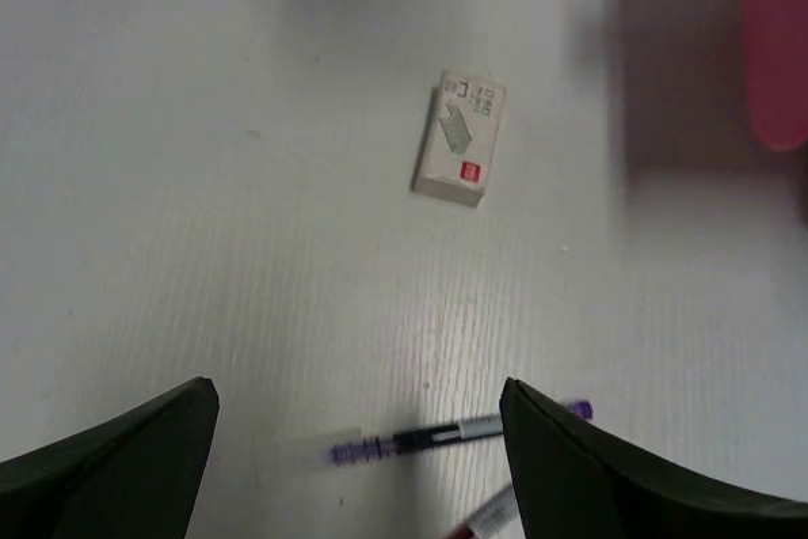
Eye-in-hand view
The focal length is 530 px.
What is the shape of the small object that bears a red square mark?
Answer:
It is a rectangular box shape.
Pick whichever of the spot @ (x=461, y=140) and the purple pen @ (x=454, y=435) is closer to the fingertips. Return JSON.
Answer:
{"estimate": "purple pen"}
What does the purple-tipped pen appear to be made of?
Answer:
It appears to be plastic.
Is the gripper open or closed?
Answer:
The gripper is open, with a clear gap between its two fingers.
